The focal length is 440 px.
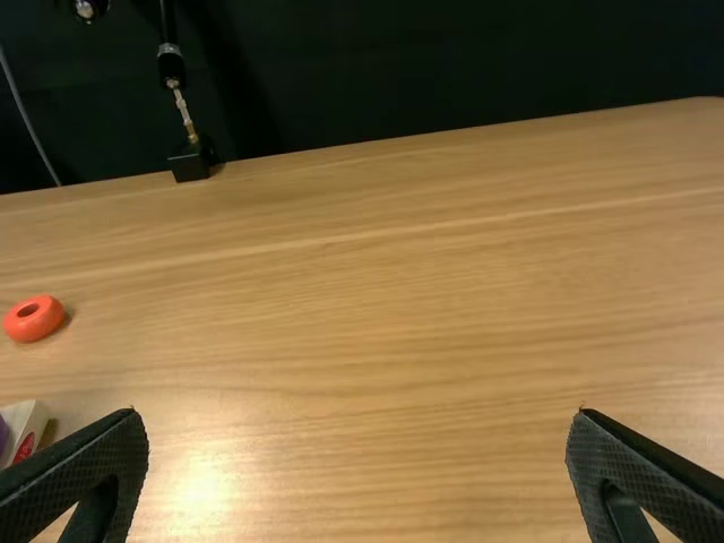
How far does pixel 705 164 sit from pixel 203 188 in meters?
0.557

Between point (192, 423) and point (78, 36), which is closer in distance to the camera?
point (192, 423)

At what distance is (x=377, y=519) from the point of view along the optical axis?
0.698 ft

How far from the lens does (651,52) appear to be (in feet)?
2.084

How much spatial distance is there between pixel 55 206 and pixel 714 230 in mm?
724

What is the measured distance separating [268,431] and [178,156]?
0.431m

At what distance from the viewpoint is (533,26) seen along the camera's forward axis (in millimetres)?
619

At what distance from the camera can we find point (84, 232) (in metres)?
0.506

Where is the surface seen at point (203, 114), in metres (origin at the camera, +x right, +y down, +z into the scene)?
(-0.244, -0.256, 0.705)

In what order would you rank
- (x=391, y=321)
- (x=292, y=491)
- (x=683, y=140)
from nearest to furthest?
(x=292, y=491), (x=391, y=321), (x=683, y=140)

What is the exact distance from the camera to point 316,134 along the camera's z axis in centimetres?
71.9

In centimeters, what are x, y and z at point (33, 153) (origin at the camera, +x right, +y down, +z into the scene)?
(-55.1, -20.6, 74.4)

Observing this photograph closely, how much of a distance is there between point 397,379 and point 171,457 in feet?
0.468

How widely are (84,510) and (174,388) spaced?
231mm

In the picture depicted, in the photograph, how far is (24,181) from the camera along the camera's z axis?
77.4cm

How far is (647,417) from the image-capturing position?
23.5 cm

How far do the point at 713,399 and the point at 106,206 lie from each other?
61.9 centimetres

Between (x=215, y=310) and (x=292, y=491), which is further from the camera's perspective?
(x=215, y=310)

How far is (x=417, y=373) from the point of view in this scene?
11.02 inches

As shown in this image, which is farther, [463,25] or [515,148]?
[463,25]

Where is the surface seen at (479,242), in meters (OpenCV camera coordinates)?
(0.109, -0.027, 0.384)

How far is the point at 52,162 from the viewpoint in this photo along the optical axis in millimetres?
762

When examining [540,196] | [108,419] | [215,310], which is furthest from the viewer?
[540,196]
